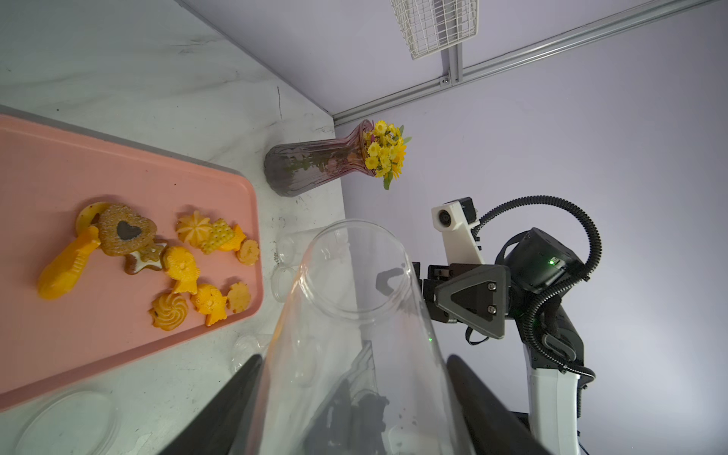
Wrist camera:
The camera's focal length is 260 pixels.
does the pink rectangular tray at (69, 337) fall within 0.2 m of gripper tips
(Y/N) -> N
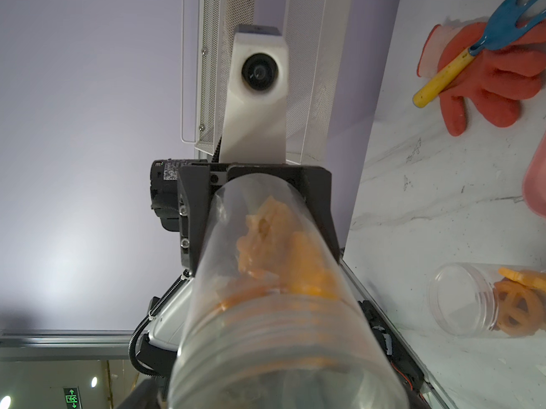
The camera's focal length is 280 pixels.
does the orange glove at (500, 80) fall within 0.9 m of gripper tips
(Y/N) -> Y
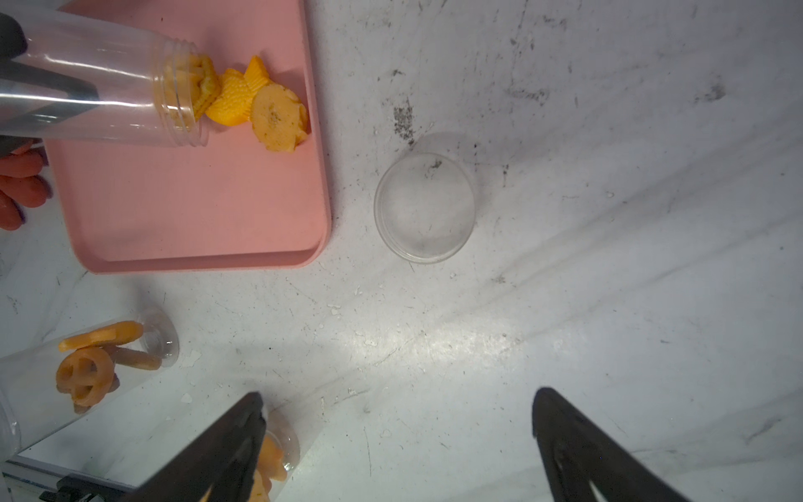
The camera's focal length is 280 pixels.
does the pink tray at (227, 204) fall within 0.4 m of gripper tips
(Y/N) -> Y
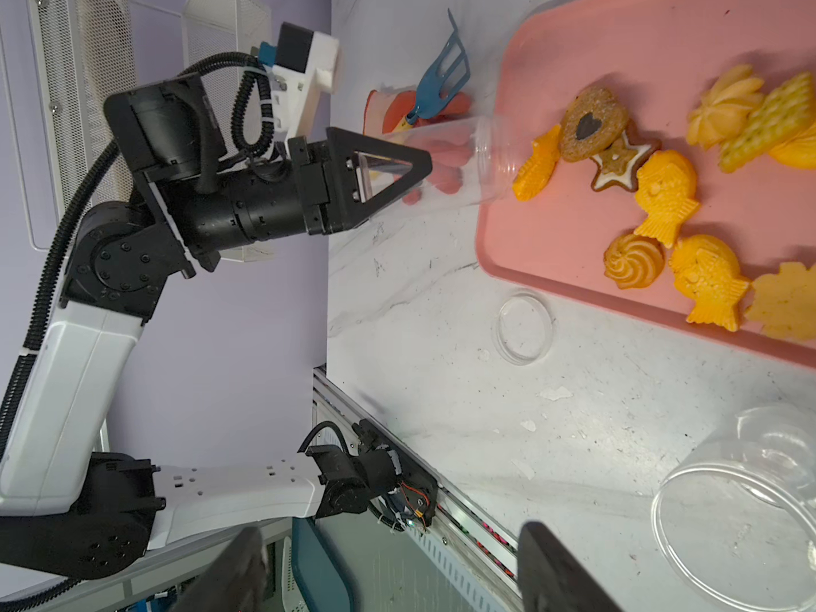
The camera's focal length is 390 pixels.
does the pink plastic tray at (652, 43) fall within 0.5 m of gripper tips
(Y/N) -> Y
